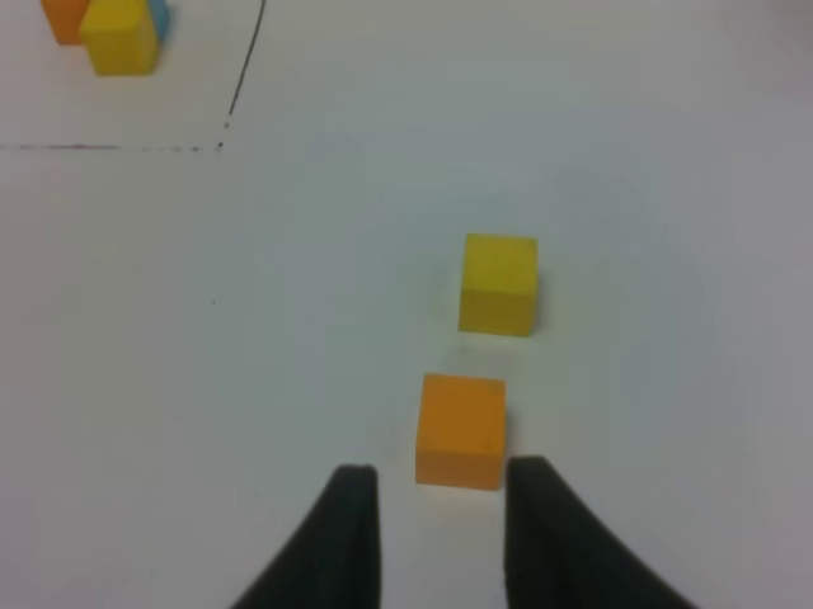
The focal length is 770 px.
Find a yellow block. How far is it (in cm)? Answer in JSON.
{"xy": [498, 283], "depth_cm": 41.3}
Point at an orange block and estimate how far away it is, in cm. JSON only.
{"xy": [460, 430], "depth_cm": 36.2}
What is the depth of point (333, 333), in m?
0.442
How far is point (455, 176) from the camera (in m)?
0.523
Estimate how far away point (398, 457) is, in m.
0.394
